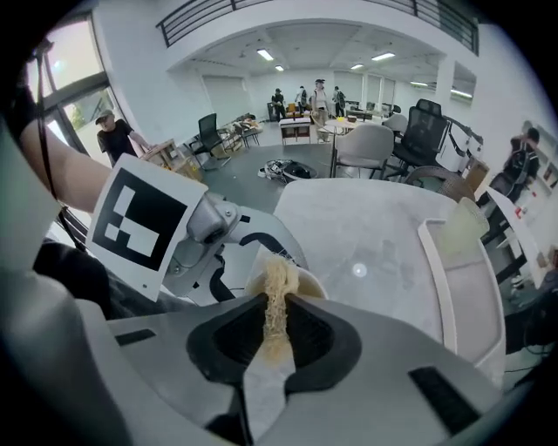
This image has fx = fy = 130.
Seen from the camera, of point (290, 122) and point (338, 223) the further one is point (290, 122).
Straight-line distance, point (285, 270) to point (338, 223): 19.7 cm.
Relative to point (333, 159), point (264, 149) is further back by 136.2 cm.
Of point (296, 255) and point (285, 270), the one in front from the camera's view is point (285, 270).
